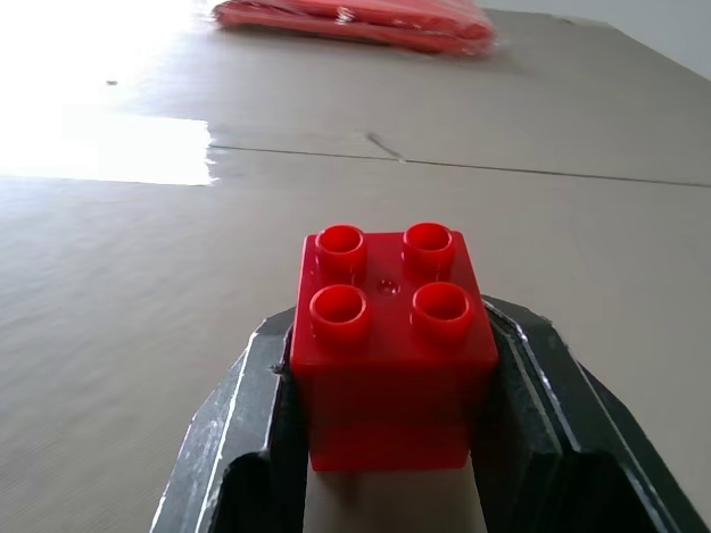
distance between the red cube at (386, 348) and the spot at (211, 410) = 2.6 centimetres.
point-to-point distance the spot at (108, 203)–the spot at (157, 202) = 1.6 centimetres.
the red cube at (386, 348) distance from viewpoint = 6.7 centimetres.
